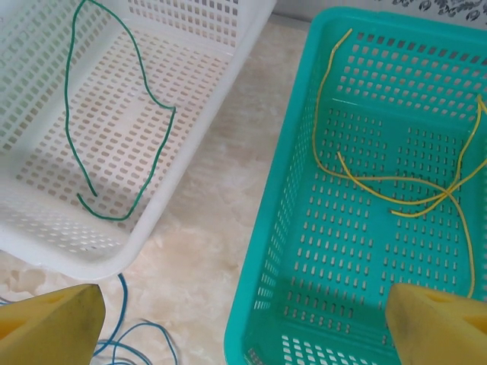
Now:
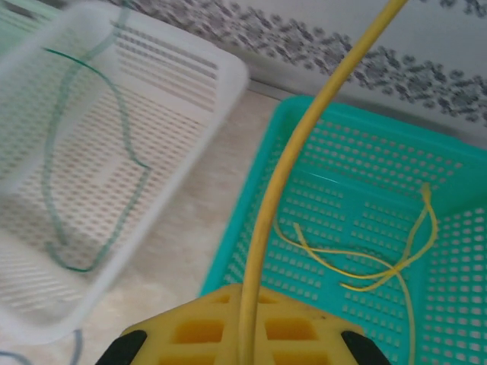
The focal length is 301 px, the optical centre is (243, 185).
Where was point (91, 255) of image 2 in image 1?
[125, 203]
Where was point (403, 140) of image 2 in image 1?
[456, 45]
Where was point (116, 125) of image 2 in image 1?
[132, 69]
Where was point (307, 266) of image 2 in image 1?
[352, 197]
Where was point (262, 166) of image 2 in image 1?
[306, 83]
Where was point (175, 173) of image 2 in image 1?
[212, 98]
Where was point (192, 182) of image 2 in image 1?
[220, 122]
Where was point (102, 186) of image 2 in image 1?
[126, 134]
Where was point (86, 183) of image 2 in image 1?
[109, 132]
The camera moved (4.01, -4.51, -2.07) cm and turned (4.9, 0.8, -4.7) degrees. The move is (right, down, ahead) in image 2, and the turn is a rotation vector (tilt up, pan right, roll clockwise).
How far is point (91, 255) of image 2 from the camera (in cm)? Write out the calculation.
Match in image 1: (125, 203)
Lens distortion: small
Without the rotation = (125, 203) rotated by (-4.9, -0.8, 4.7) degrees = (117, 219)
Parallax in y = 219 - 255 = -36 px
Pixels from centre = 219 - 185 = 34 px
Depth = (focal length × move down - pixels from centre × move ahead) / parallax = (301 × (-4.51) - 34 × (-2.07)) / (-36) = (-1357.51 - (-70.38)) / (-36) = -1287.13 / (-36) = 35.8 cm
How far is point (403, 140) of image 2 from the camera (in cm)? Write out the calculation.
Match in image 1: (456, 45)
Lens distortion: small
Without the rotation = (456, 45) rotated by (-4.9, -0.8, 4.7) degrees = (452, 93)
Parallax in x = 452 - 403 = 49 px
Pixels from centre = 452 - 243 = 209 px
Depth = (focal length × move right - pixels from centre × move ahead) / parallax = (301 × 4.01 - 209 × (-2.07)) / 49 = (1207.01 - (-432.63)) / 49 = 1639.64 / 49 = 33.5 cm
